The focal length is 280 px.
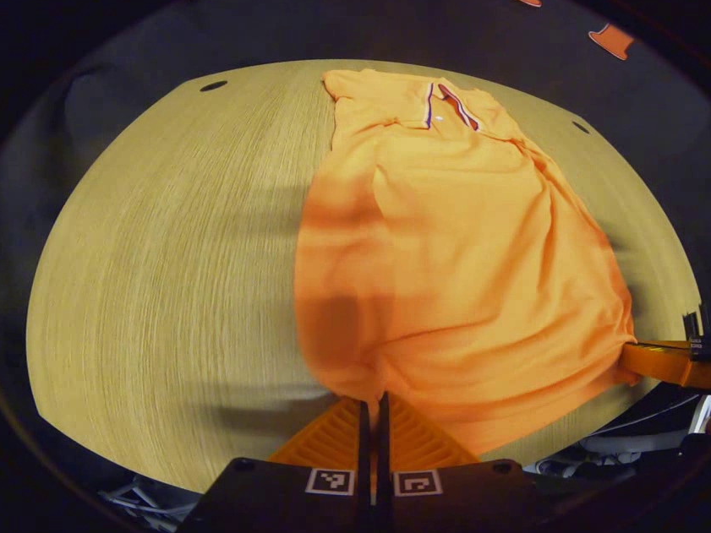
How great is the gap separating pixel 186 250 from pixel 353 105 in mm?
273

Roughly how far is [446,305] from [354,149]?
0.182 m

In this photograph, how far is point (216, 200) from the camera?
20.8 centimetres

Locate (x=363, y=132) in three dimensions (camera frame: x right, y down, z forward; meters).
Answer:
(0.006, -0.161, 0.253)

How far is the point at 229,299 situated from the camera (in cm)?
16.7

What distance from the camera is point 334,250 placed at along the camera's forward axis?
0.609ft

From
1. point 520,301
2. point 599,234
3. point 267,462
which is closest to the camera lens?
point 267,462

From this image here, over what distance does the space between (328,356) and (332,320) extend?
0.026 m

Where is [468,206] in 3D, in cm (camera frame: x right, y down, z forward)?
(9.6, -6.0, 21.4)

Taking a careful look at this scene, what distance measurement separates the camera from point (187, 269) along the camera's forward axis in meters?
0.176

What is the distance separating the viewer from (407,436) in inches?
3.66

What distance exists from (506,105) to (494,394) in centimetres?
54.3

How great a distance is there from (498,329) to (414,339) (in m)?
0.061

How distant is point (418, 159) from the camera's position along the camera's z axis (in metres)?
0.236

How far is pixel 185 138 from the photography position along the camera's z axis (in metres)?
0.265

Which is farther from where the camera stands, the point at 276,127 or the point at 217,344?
the point at 276,127

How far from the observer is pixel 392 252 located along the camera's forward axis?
0.617 feet

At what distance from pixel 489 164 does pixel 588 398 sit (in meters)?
0.275

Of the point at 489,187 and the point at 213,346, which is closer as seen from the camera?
the point at 213,346

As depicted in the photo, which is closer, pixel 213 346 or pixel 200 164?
pixel 213 346

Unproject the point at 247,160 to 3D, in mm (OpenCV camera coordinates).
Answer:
(-108, -120, 235)

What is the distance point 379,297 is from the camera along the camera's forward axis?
170mm

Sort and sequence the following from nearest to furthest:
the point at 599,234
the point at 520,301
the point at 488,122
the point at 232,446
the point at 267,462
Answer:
the point at 267,462 < the point at 232,446 < the point at 520,301 < the point at 599,234 < the point at 488,122
